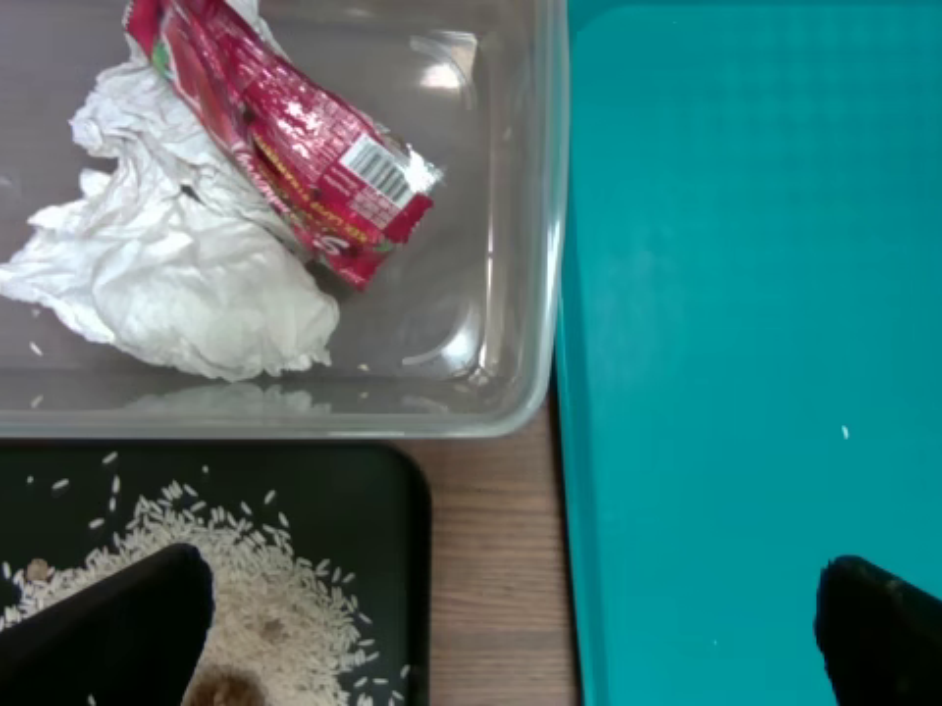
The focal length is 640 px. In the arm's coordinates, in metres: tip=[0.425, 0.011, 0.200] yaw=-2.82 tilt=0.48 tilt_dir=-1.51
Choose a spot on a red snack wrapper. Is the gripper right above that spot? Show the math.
Red snack wrapper: pixel (346, 183)
Where the gripper would land: (454, 431)
Gap right in the picture ≈ -0.047 m
Gap up in the picture ≈ 0.105 m
Picture right, in the arm's axes = (cos(yaw), sin(yaw)) = (cos(-2.82), sin(-2.82)) = (-0.949, -0.316)
Picture up, in the arm's axes = (-sin(yaw), cos(yaw)) = (0.316, -0.949)
Move = gap right * picture right + gap up * picture up = -0.047 * (-0.949, -0.316) + 0.105 * (0.316, -0.949) = (0.078, -0.085) m
Target = tip + move = (0.425, 0.011) + (0.078, -0.085) = (0.503, -0.074) m
Distance to move = sqrt(0.078^2 + (-0.085)^2) = 0.115 m
Lined up (within 0.02 m)? 0.115 >= 0.02, so no
